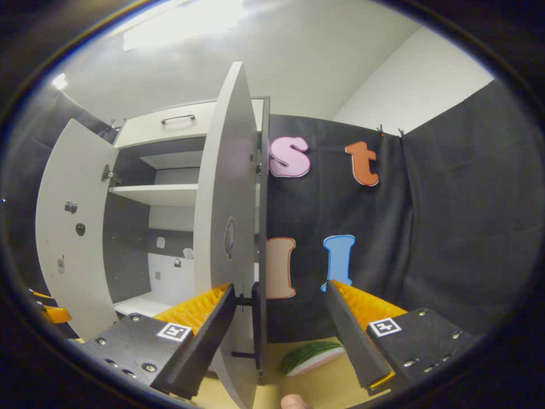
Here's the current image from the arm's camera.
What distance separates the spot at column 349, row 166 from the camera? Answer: Roughly 810 millimeters
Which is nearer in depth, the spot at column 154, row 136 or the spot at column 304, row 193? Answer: The spot at column 154, row 136
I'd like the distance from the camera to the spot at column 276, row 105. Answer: Roughly 2080 millimeters
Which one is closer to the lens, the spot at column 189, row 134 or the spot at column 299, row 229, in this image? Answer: The spot at column 189, row 134
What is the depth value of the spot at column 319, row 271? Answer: Roughly 708 millimeters
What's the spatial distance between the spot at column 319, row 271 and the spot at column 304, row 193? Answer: Roughly 388 millimeters
